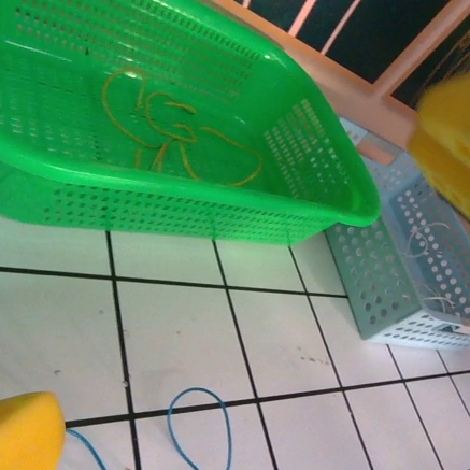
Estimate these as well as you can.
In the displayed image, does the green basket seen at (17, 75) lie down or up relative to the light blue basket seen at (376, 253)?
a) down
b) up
b
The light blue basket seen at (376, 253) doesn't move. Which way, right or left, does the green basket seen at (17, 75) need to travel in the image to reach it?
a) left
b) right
b
